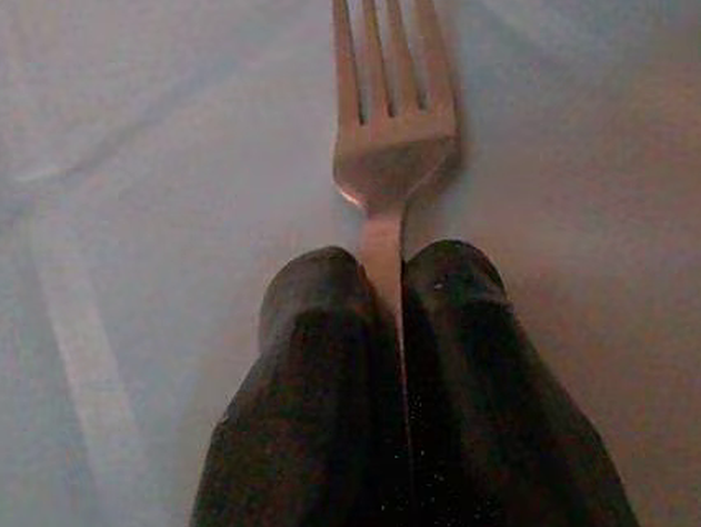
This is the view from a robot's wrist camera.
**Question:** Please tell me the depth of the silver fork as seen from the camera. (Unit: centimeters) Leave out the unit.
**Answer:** 13.0

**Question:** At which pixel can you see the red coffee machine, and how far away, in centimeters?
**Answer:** not in the image

